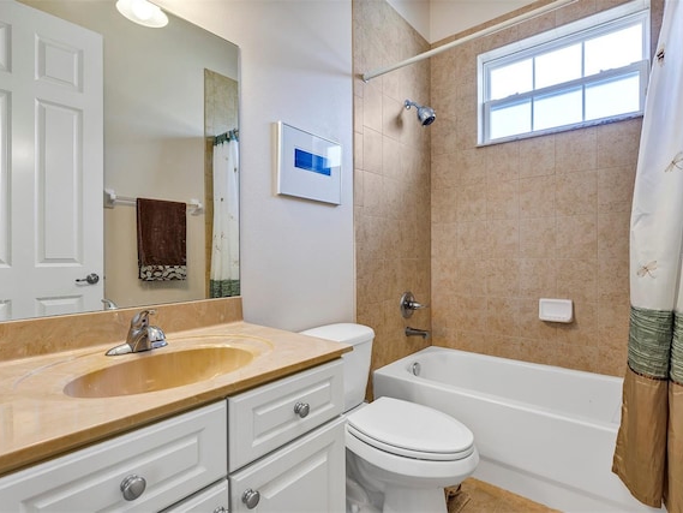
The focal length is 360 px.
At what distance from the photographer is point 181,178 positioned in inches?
46.6

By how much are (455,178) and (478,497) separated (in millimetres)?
1813

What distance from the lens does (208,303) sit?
1.21 meters

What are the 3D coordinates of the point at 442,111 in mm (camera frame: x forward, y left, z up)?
(2482, -689, 994)

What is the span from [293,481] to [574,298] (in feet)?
6.19

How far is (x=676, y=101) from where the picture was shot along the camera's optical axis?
1259 millimetres

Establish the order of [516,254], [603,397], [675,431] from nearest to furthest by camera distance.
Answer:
[675,431]
[603,397]
[516,254]

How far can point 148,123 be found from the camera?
3.62 ft

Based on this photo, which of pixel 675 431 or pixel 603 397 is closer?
pixel 675 431

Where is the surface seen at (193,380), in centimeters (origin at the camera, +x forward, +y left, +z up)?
(98, 40, -33)

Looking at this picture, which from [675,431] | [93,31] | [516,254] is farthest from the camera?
[516,254]

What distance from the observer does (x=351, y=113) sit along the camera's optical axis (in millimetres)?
1857

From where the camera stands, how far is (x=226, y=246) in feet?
4.20

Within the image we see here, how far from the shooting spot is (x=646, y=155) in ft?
4.36

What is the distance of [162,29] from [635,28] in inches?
92.7

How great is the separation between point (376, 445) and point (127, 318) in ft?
2.99

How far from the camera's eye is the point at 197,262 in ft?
3.99

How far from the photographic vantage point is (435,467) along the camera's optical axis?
1187 millimetres

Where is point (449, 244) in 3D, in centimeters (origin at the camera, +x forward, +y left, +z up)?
(247, -73, 8)

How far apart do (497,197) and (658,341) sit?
4.02 ft

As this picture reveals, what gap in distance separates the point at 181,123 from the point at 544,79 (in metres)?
2.16

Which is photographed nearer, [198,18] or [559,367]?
[198,18]

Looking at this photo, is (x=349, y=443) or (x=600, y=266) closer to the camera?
(x=349, y=443)
